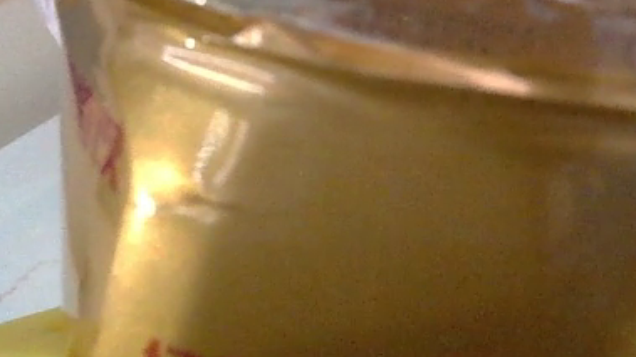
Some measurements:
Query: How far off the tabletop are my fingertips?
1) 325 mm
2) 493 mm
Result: 1
